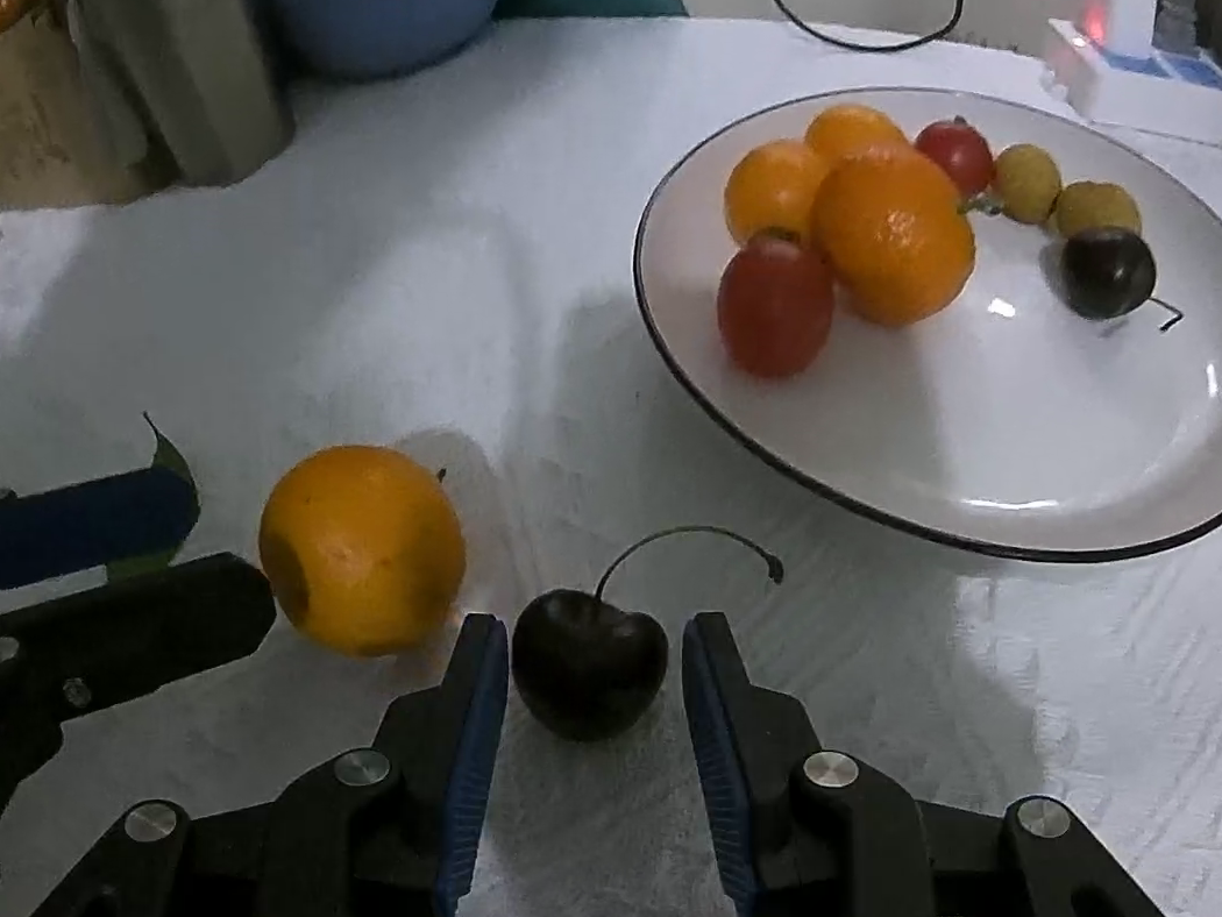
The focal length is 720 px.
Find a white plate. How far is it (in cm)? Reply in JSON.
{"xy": [1007, 427], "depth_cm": 14.8}
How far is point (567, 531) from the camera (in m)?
0.16
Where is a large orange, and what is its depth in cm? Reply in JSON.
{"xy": [360, 532], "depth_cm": 12.4}
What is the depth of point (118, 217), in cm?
32.0
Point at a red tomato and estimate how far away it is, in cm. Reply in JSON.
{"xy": [780, 285], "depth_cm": 15.1}
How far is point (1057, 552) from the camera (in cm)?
10.0
